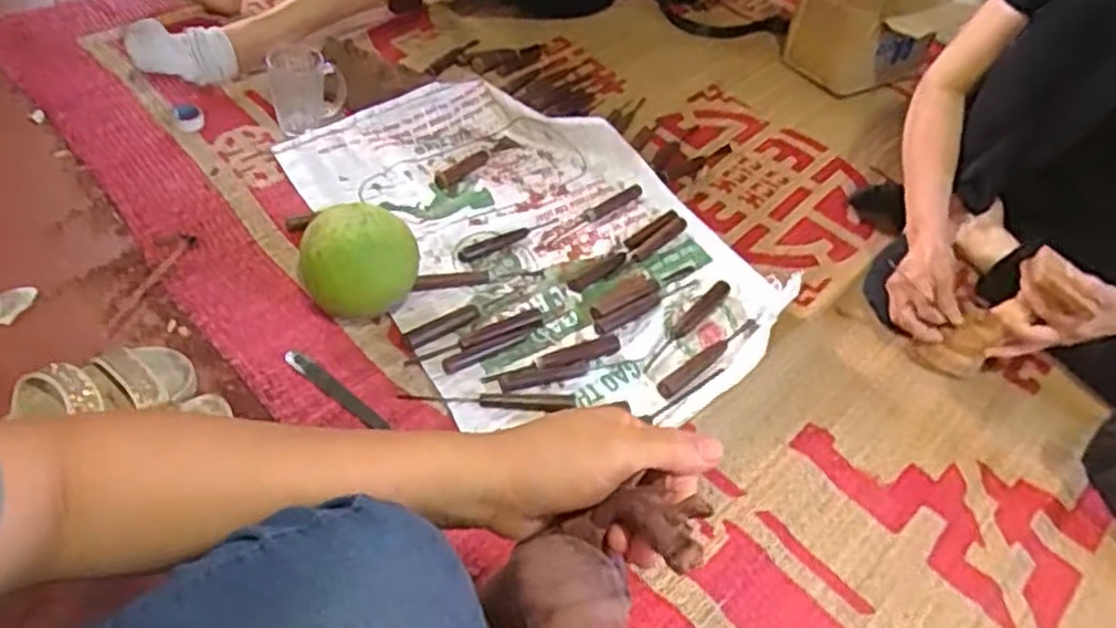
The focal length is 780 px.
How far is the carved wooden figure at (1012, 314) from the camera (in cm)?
92.9
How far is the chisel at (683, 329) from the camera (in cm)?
98.0
